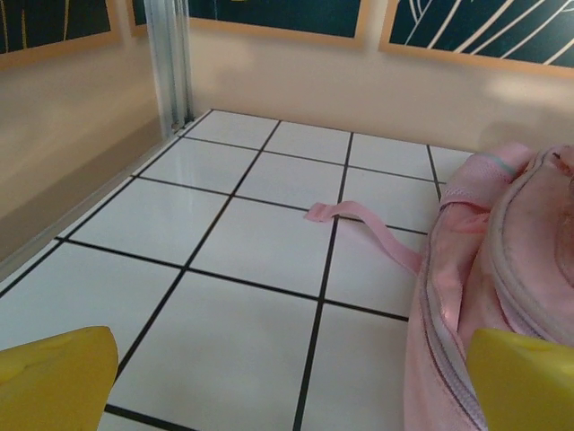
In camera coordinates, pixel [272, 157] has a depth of 40 cm.
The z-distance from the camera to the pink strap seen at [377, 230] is 29 cm.
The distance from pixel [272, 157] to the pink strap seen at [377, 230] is 17 cm.
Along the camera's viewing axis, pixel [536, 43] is 39 cm out.
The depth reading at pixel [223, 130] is 45 cm.
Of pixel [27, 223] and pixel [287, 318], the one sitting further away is pixel [27, 223].
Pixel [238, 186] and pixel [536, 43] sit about 36 cm from each other.
